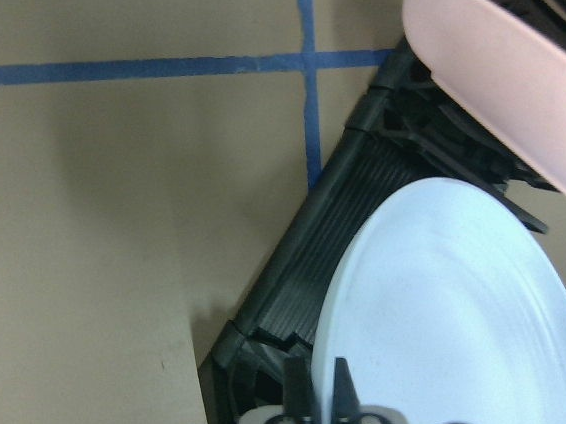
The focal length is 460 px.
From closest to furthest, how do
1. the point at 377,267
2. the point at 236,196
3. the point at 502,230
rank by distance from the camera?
1. the point at 377,267
2. the point at 502,230
3. the point at 236,196

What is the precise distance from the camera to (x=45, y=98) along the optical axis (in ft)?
0.80

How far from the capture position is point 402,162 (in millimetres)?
281

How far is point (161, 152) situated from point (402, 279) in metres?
0.15

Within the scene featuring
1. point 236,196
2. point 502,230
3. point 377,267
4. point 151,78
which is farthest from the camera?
point 236,196

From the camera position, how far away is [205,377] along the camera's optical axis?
27.5 cm

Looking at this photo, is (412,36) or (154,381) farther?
(154,381)

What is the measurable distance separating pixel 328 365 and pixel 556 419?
0.16m

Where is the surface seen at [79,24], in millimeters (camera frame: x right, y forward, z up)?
(-106, 242, 98)

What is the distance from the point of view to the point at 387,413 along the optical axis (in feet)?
0.39

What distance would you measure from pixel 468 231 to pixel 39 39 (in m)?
0.23

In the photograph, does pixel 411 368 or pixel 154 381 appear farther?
pixel 154 381

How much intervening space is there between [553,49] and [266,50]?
15.5 cm

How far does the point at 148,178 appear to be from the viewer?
264 mm

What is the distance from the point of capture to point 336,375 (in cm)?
14.2

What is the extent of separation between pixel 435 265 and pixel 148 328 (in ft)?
0.56

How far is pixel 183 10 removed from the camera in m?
0.26

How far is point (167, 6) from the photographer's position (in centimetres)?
25.3

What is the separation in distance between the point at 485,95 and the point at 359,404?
138 mm

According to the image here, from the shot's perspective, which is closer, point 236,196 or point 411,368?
point 411,368

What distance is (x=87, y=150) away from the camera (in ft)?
0.83

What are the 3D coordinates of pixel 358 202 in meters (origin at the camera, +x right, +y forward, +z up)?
(0.045, 0.277, 0.006)

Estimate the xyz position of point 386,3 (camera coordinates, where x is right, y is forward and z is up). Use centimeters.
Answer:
(6.3, 28.7, 12.8)
